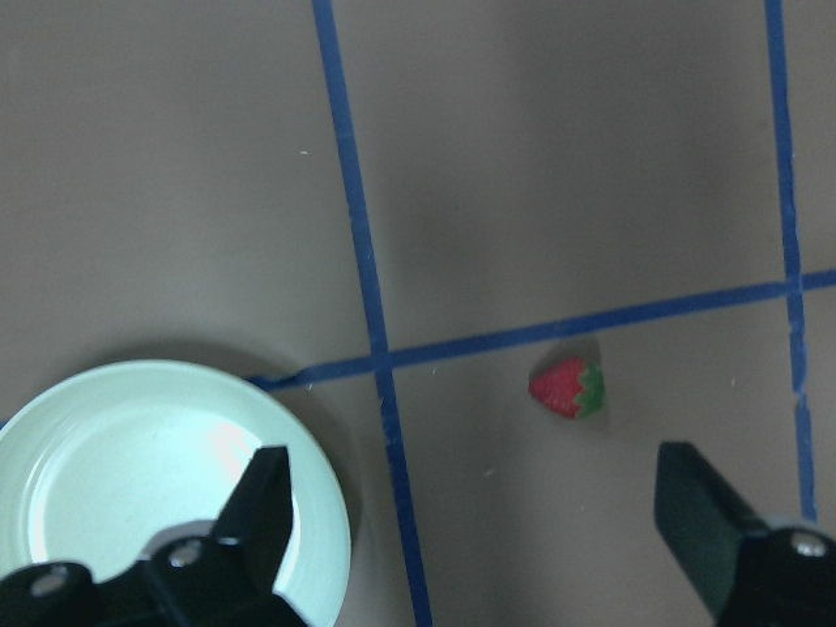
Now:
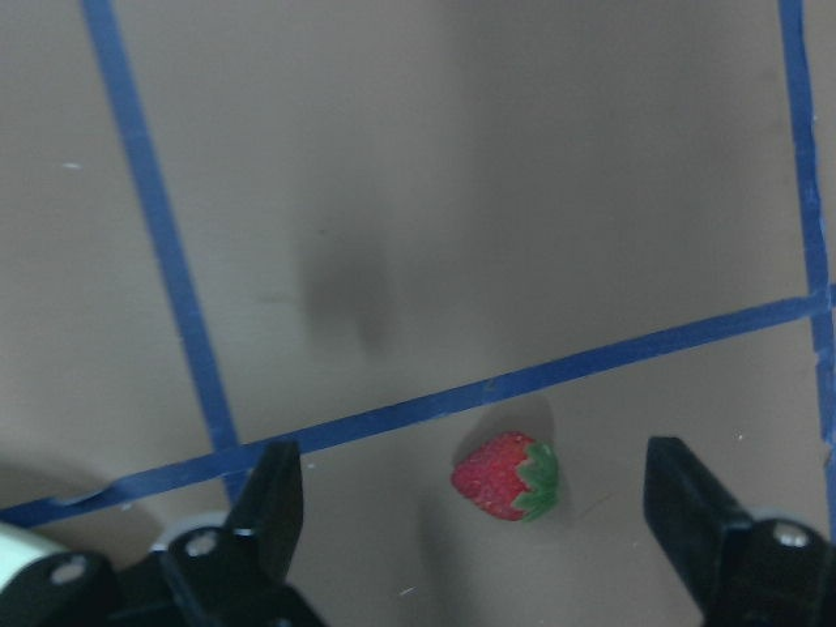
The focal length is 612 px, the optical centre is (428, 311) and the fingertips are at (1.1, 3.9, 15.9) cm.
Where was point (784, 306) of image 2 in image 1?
[767, 287]
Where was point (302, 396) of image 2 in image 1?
[432, 322]
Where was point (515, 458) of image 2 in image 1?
[576, 369]
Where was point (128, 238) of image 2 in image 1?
[333, 203]
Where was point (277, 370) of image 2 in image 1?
[418, 302]
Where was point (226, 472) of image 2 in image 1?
[377, 369]
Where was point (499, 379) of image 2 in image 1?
[564, 321]
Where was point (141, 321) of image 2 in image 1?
[335, 260]
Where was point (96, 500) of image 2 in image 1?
[291, 380]
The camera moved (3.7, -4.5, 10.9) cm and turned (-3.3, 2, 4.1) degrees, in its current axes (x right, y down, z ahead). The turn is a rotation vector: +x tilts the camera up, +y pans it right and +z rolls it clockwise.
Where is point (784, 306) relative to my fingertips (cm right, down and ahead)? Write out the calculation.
In image 1: (767, 287)
Lens distortion: small
Corrected for the turn = (767, 287) rotated by (3.3, -2, -4.1) degrees = (737, 229)
Parallax in y = 229 - 306 = -77 px
Pixels from centre = 229 - 311 = -82 px
Depth = (focal length * move down - pixels from centre * move ahead) / parallax = (612 * (-4.5) - (-82) * 10.9) / (-77) = (-2754 - (-893.8)) / (-77) = -1860.2 / (-77) = 24.2 cm
Right of the camera = (x - centre x) * depth / focal length = (784 - 428) * 24.2 / 612 = 14.1 cm
Down from the camera = (y - centre y) * depth / focal length = (306 - 311) * 24.2 / 612 = -0.2 cm
Offset = (right, down, depth) - fingertips = (14.1, -0.2, 24.2) - (1.1, 3.9, 15.9) = (13.0, -4.1, 8.3) cm
Would closing now pinch that exact spot? no
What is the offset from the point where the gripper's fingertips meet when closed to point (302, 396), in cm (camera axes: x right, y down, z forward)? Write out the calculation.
In image 1: (432, 322)
Lens distortion: small
Corrected for the turn = (432, 322) rotated by (3.3, -2, -4.1) degrees = (410, 287)
Parallax in y = 287 - 396 = -109 px
Pixels from centre = 287 - 311 = -24 px
Depth = (focal length * move down - pixels from centre * move ahead) / parallax = (612 * (-4.5) - (-24) * 10.9) / (-109) = (-2754 - (-261.6)) / (-109) = -2492.4 / (-109) = 22.9 cm
Right of the camera = (x - centre x) * depth / focal length = (302 - 428) * 22.9 / 612 = -4.7 cm
Down from the camera = (y - centre y) * depth / focal length = (396 - 311) * 22.9 / 612 = 3.2 cm
Offset = (right, down, depth) - fingertips = (-4.7, 3.2, 22.9) - (1.1, 3.9, 15.9) = (-5.8, -0.7, 7.0) cm
Would closing now pinch that exact spot? no
